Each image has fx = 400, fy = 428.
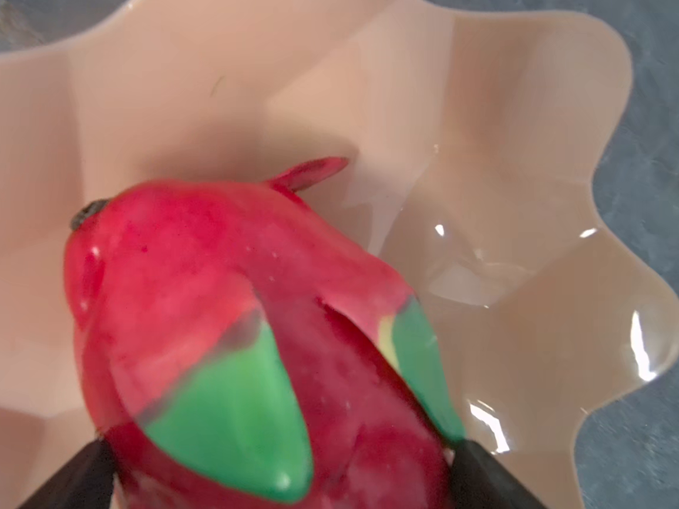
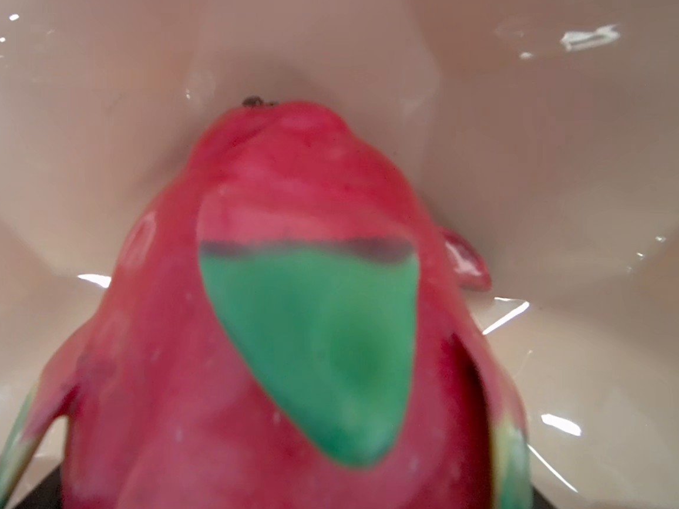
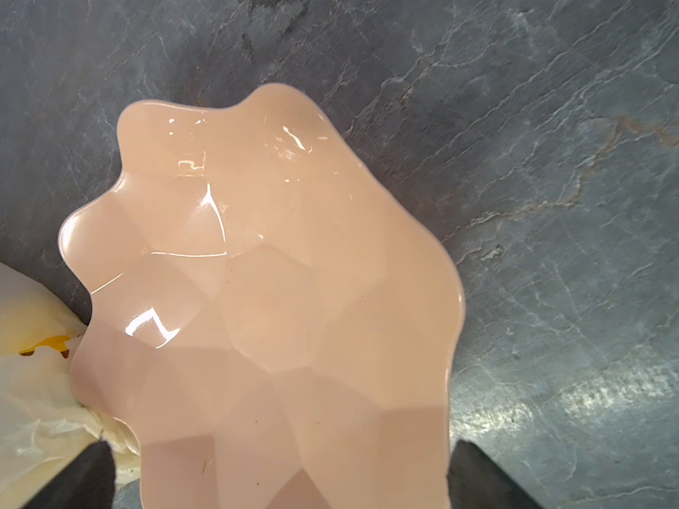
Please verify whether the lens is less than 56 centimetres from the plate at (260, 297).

Yes

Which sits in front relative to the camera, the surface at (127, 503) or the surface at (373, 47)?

surface at (373, 47)

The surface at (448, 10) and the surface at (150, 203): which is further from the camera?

surface at (150, 203)

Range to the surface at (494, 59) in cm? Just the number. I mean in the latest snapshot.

20.1

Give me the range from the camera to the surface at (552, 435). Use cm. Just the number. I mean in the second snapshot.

14.8

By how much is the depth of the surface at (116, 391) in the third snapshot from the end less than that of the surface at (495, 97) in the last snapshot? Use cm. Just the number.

13.5

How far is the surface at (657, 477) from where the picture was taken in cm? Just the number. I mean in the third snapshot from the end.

30.8

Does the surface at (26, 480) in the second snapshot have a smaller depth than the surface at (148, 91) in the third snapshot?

Yes

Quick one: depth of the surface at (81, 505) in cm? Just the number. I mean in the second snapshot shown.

5.3

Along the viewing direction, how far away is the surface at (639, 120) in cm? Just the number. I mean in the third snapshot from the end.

22.8

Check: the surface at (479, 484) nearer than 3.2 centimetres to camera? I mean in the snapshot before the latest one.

No

